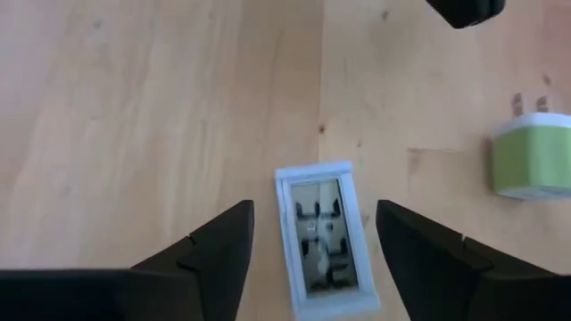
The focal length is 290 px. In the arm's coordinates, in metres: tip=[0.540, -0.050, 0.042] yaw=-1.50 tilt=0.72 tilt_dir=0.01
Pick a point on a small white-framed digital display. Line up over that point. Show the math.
Small white-framed digital display: at (322, 240)
Where the gripper would land: (311, 217)
Gap right in the image ≈ 0.003 m
Gap up in the image ≈ -0.008 m
Image right, in the arm's axes = (cos(yaw), sin(yaw)) = (cos(-1.50), sin(-1.50)) = (0.071, -0.997)
Image up, in the arm's axes = (-sin(yaw), cos(yaw)) = (0.997, 0.071)
Move = gap right · image right + gap up · image up = 0.003 · (0.071, -0.997) + (-0.008) · (0.997, 0.071) = (-0.008, -0.004) m
Goal = tip + move = (0.540, -0.050) + (-0.008, -0.004) = (0.532, -0.054) m
Length of the move = √((-0.008)² + (-0.004)²) = 0.009 m
Already lined up (within 0.02 m)? 0.009 < 0.02, so yes
